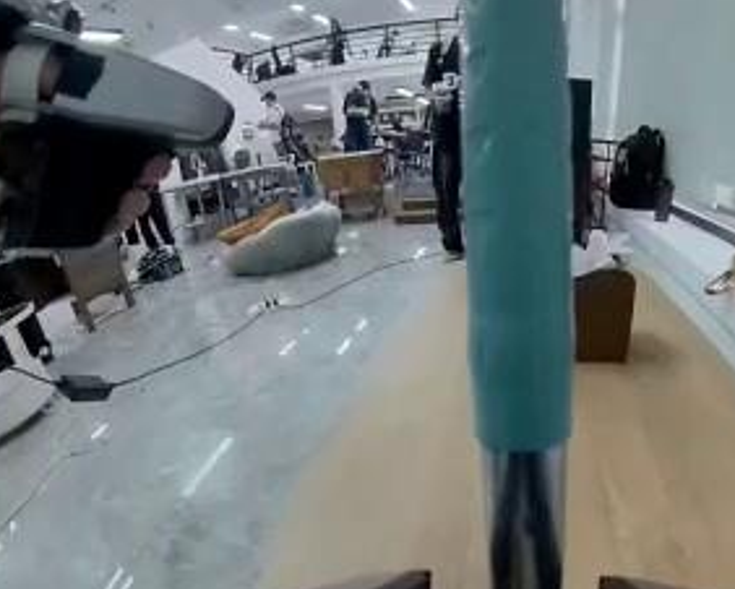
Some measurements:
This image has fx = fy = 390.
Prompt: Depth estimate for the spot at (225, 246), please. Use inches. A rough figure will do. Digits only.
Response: 122

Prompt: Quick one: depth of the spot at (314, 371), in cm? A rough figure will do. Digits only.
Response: 156

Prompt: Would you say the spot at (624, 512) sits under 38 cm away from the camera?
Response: yes

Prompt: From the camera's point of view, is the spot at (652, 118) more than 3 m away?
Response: no

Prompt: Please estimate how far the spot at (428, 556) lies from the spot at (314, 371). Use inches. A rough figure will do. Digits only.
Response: 53

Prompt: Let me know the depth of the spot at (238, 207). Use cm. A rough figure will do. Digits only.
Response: 513

